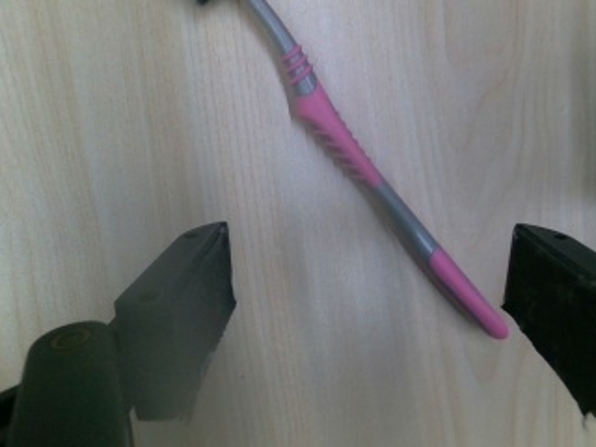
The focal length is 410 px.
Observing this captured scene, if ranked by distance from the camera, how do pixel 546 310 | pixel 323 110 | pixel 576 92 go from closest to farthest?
1. pixel 546 310
2. pixel 323 110
3. pixel 576 92

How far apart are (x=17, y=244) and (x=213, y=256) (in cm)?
7.9

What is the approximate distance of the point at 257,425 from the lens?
14.9cm

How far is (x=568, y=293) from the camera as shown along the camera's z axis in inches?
2.87

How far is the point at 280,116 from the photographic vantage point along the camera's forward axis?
136 mm

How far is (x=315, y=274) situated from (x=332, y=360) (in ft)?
0.11

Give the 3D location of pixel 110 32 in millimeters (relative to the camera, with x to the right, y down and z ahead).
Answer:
(-56, -58, 127)

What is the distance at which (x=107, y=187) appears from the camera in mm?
132

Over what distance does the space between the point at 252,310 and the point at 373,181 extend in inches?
2.41

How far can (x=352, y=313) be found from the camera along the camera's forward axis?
148 mm

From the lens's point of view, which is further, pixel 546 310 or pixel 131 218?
pixel 131 218

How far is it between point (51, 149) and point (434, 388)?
6.27 inches

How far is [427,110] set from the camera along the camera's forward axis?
0.468ft

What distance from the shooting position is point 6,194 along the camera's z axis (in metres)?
0.13

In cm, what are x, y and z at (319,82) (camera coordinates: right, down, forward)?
(0.7, -4.5, 13.0)

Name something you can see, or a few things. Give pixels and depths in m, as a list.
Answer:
- table (58, 120): 0.128 m
- toothbrush (377, 176): 0.132 m

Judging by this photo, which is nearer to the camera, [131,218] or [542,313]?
[542,313]

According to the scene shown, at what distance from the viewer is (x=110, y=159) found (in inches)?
5.17
